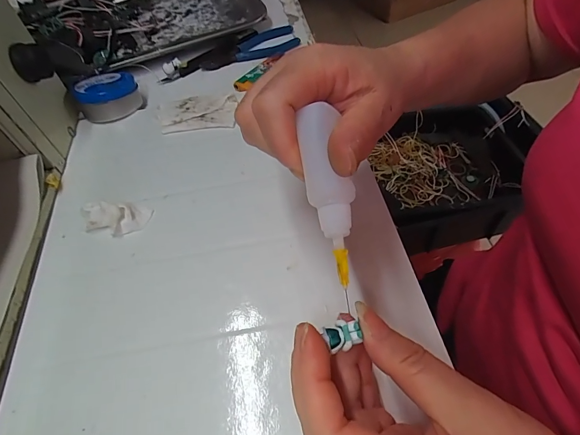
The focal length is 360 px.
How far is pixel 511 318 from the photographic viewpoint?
247 mm

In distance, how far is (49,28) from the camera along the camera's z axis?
441 millimetres

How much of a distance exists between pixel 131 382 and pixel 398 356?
16.2cm

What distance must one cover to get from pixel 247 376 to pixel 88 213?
183mm

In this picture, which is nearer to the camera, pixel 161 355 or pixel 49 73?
pixel 161 355

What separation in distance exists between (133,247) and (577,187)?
0.962ft

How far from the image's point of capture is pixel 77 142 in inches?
14.36

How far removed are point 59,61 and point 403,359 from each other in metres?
0.480

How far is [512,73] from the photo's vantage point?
0.316 meters

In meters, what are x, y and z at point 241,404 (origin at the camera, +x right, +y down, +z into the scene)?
(-0.029, 0.110, 0.210)

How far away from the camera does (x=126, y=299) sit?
25.8 cm

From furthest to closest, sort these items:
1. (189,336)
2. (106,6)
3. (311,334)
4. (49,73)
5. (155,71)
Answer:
(106,6) → (155,71) → (49,73) → (189,336) → (311,334)

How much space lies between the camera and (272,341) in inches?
9.07

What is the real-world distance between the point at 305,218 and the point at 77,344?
0.182 meters

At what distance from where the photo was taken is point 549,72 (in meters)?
0.326

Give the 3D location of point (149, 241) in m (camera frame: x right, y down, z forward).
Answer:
(-0.112, 0.019, 0.284)

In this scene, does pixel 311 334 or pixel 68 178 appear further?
pixel 68 178

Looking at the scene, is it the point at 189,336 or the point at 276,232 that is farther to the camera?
the point at 276,232

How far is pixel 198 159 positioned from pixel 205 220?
0.233 feet

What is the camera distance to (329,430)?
0.138 metres

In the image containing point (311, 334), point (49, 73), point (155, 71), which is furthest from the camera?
point (155, 71)

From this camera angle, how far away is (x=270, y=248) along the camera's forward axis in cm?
27.2

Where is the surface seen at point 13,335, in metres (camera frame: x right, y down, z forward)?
(-0.191, 0.082, 0.247)
